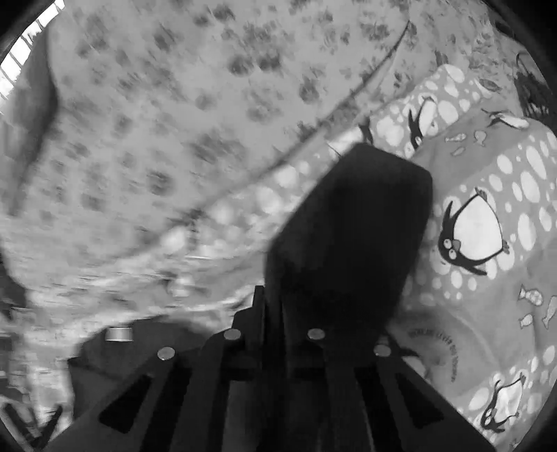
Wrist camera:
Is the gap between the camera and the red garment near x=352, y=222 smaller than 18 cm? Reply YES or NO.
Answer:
YES.
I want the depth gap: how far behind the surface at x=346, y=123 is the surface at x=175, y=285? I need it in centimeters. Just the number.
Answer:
7.3
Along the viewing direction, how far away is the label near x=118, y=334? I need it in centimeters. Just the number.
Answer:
21.9
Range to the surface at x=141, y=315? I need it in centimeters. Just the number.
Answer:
22.6
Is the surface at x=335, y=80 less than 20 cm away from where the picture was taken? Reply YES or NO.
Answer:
YES.
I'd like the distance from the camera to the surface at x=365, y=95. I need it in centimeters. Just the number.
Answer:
13.1
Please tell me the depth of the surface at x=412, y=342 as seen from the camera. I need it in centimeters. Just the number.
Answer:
9.8
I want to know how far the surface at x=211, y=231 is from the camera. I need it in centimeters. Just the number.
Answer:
18.1
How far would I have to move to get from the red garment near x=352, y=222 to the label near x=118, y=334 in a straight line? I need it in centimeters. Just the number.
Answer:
31.3
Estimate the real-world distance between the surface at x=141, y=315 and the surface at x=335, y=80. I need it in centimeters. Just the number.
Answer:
32.9
